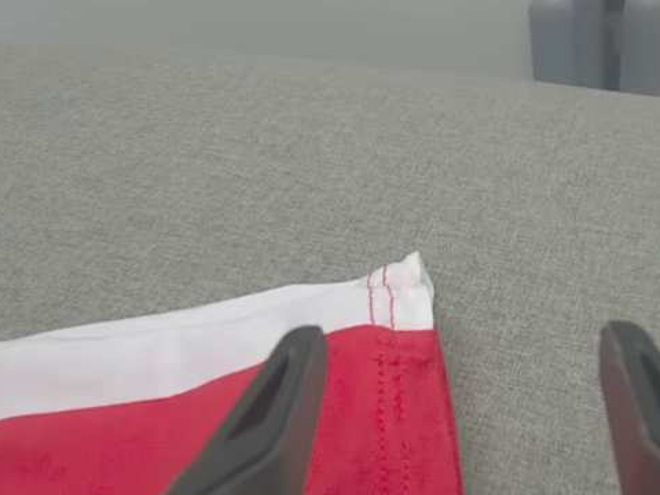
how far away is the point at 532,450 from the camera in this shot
approx. 16.4 centimetres
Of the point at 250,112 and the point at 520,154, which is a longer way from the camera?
the point at 250,112
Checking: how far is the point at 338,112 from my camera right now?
approx. 29.1 centimetres
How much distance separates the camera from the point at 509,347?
approx. 18.6 centimetres
